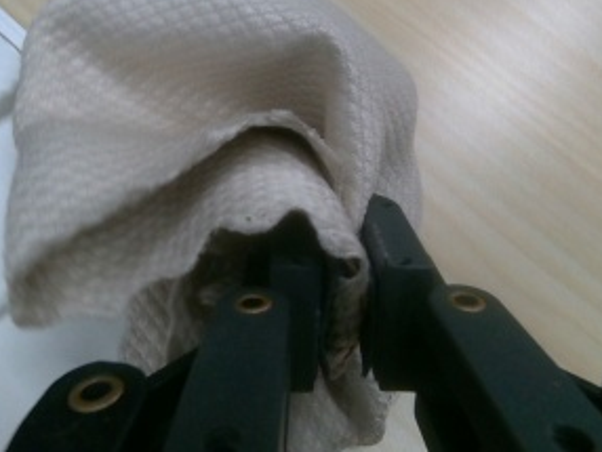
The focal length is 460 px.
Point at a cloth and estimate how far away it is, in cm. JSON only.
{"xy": [215, 108], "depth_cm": 9.0}
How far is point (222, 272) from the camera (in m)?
0.084
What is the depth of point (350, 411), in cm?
8.7
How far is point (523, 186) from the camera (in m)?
0.156
